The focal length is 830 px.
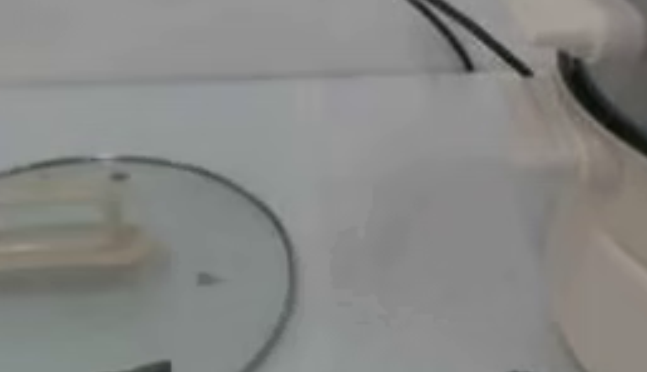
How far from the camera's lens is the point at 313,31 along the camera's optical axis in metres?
0.71

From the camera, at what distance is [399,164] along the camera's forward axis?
61.3 centimetres

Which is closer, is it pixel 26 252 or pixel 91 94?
pixel 26 252

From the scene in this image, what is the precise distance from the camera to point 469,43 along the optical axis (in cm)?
72.1

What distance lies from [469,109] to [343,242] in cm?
20.6

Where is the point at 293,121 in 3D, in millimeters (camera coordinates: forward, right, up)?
(671, -25, 52)

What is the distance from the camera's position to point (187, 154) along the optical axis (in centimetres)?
63.3

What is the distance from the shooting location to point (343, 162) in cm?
61.8

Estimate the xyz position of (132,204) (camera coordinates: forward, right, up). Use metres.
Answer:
(0.549, -0.128, -0.012)

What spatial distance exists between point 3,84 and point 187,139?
0.20 metres

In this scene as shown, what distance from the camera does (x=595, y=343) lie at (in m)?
0.40

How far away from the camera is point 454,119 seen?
2.199 ft

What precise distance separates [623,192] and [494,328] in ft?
0.48

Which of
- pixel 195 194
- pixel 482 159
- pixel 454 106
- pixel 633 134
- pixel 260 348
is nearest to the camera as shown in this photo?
pixel 633 134

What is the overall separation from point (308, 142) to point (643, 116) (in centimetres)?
34.5

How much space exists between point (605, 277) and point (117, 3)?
0.48 m

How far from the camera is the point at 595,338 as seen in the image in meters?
0.39

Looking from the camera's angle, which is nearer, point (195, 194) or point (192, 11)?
point (195, 194)

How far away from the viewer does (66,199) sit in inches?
19.68

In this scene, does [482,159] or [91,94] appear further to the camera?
[91,94]

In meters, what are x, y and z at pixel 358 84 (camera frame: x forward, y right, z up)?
(0.725, 0.030, 0.089)

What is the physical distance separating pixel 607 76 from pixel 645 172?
0.140 feet

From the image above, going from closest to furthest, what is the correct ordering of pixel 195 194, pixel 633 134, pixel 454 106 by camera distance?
1. pixel 633 134
2. pixel 195 194
3. pixel 454 106
